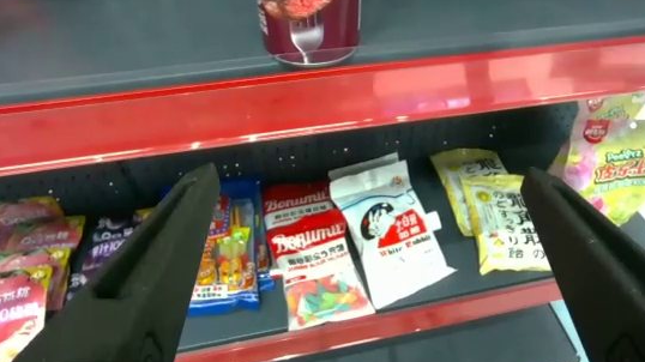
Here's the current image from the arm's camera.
**Question:** how far away is the maroon can at (308, 18) from the camera in this shot
In mm, please.
**Answer:** 224

**Question:** Point (170, 142) or point (283, 267), farther from camera?
**Answer:** point (283, 267)

**Question:** farther from camera: point (104, 8) than point (78, 102)?
**Answer:** Yes

**Question:** Where along the depth axis is point (526, 299), counting from the camera, in mm?
**Answer:** 598

